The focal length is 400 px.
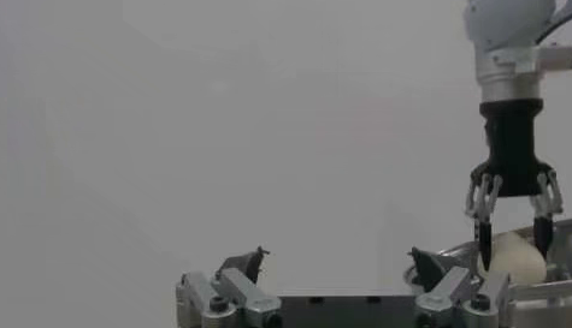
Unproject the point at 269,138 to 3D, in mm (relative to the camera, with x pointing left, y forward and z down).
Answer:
(25, 637, -40)

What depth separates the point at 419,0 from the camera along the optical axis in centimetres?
67.2

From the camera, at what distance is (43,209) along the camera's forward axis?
0.61m

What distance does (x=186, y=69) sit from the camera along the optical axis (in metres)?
0.62

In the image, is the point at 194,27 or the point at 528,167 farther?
the point at 194,27

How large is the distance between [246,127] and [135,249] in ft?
0.82

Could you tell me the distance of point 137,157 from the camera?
2.025 ft

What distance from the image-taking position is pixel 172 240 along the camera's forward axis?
627 mm

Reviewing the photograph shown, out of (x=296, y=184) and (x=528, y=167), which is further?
(x=296, y=184)

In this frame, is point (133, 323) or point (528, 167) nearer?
point (528, 167)

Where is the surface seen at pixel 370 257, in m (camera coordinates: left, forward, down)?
(-0.143, 0.658, 0.158)

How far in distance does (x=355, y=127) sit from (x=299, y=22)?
19.5 cm

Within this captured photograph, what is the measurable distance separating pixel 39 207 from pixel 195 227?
8.87 inches

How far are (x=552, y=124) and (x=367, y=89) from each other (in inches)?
14.66

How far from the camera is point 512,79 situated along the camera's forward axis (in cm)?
38.0

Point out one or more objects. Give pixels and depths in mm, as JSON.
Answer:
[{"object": "baozi", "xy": [517, 260], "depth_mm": 404}]

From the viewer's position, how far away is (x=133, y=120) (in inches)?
24.22

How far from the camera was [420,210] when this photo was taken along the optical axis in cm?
67.4
